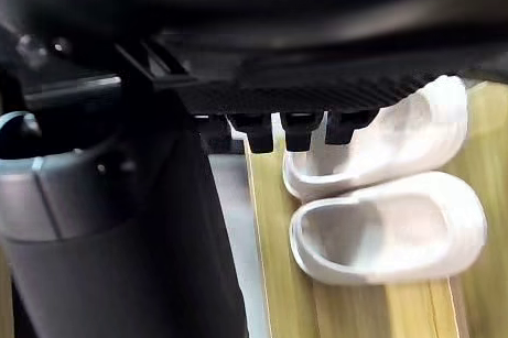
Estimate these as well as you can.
Query: Does the slipper at <367, 239> measure less than 37 millimetres from side to side? True or false?
Result: False
Query: Estimate the camera's range to the slipper at <367, 239>. A rough figure will do. Spell it out.
Result: Two hundred eighty-five millimetres
Query: The length of the slipper at <367, 239> is what? A rough figure will do. Spell it out.
Result: One hundred sixty-two millimetres
